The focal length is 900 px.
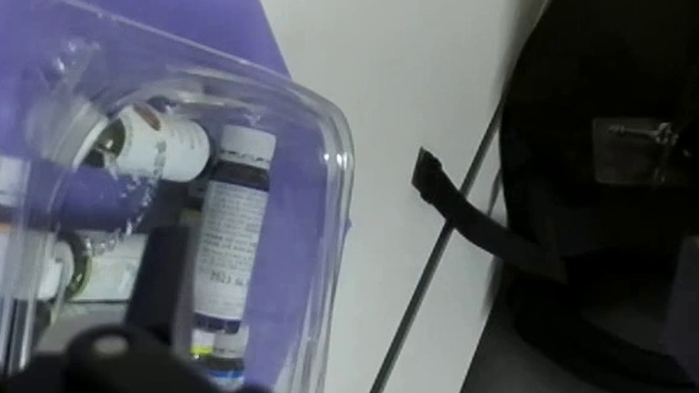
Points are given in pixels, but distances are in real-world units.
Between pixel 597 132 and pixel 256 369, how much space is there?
36.8 cm

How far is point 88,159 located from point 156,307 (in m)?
0.181

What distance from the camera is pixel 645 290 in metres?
0.757

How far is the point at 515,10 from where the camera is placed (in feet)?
2.482

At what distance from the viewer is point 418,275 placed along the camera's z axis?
0.646 metres

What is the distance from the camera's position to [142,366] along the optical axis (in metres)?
0.110

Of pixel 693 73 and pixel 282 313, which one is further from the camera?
pixel 693 73

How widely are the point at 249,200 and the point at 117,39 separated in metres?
0.078

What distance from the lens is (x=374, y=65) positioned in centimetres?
52.7

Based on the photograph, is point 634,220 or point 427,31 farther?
point 634,220

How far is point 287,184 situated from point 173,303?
0.326 meters

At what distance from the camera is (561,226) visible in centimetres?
74.6

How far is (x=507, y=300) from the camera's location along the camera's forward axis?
831mm

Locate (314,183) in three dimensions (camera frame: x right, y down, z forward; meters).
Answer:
(-0.019, -0.007, 0.479)

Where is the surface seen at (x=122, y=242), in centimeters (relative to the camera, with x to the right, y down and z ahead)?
(-7.9, 1.6, 30.8)

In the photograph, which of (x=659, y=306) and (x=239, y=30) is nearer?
(x=239, y=30)

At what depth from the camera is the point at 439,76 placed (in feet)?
2.047

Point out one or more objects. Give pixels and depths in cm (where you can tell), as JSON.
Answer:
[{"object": "bottles", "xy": [231, 233], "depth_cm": 33.5}, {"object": "clear container", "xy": [335, 166]}]
